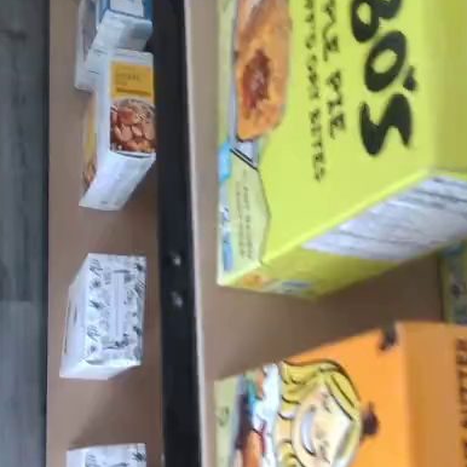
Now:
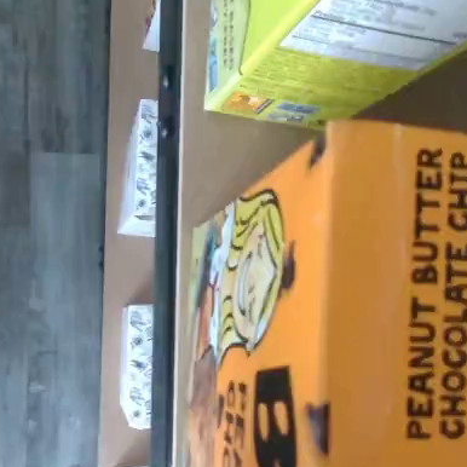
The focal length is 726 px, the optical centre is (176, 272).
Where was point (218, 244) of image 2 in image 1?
[260, 398]
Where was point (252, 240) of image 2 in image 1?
[313, 397]
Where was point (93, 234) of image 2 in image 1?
[33, 378]
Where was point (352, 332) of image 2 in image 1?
[430, 464]
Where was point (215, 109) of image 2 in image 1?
[229, 284]
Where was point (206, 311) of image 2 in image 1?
[252, 452]
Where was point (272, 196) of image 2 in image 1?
[335, 366]
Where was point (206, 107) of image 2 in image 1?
[219, 282]
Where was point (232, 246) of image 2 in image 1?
[284, 400]
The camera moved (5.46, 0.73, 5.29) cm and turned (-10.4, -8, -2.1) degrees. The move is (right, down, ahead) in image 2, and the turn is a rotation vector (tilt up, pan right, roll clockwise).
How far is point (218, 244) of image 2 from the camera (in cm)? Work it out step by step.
Same point in image 1: (260, 398)
Lens distortion: small
With the camera's turn undone = (260, 398) rotated by (10.4, 8, 2.1) degrees = (361, 271)
Shift in x = 361 - 218 = 143 px
Pixels from centre = 361 - 176 = 185 px
Depth = (focal length * move right - pixels from centre * move ahead) / shift = (726 * 5.46 - 185 * 5.29) / 143 = (3963.96 - 978.65) / 143 = 2985.31 / 143 = 20.9 cm
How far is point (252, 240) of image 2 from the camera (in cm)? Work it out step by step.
Same point in image 1: (313, 397)
Lens distortion: small
With the camera's turn undone = (313, 397) rotated by (10.4, 8, 2.1) degrees = (416, 273)
Shift in x = 416 - 252 = 164 px
Pixels from centre = 416 - 176 = 240 px
Depth = (focal length * move right - pixels from centre * move ahead) / shift = (726 * 5.46 - 240 * 5.29) / 164 = (3963.96 - 1269.6) / 164 = 2694.36 / 164 = 16.4 cm
